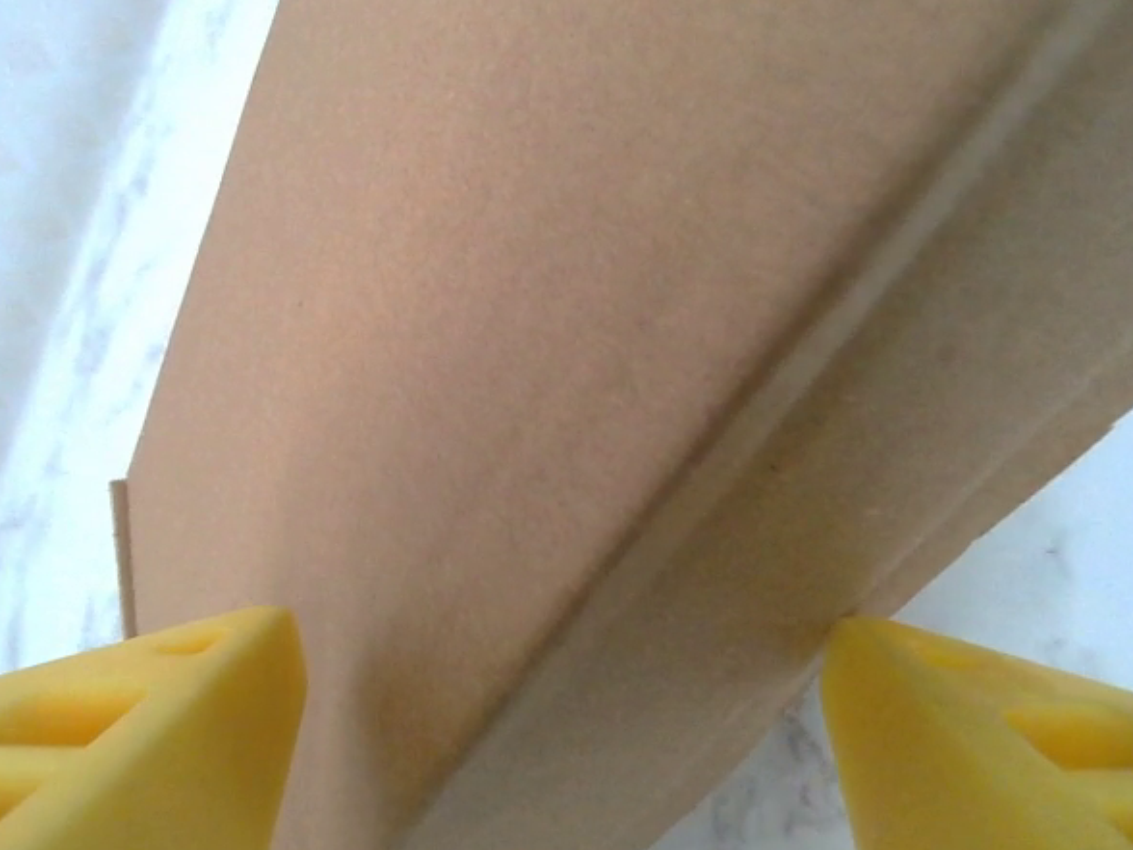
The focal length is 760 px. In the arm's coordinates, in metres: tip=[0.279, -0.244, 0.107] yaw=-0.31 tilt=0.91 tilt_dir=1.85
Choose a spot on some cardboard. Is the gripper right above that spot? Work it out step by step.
Cardboard: at (542, 284)
Spot straight below the gripper: (565, 652)
Error right in the image ≈ 0.014 m, after correcting for the viewing angle (in raw pixels, the point is left of the landing spot)
Error up in the image ≈ 0.039 m
Image right, in the arm's axes = (cos(yaw), sin(yaw)) = (cos(-0.31), sin(-0.31)) = (0.952, -0.305)
Image up, in the arm's axes = (-sin(yaw), cos(yaw)) = (0.305, 0.952)
Move = error right · image right + error up · image up = 0.014 · (0.952, -0.305) + 0.039 · (0.305, 0.952) = (0.025, 0.033) m
New position = tip + move = (0.279, -0.244) + (0.025, 0.033) = (0.304, -0.211) m
Distance to move = √(0.025² + 0.033²) = 0.041 m
Lined up (within 0.02 m)? 0.041 ≥ 0.02, so no
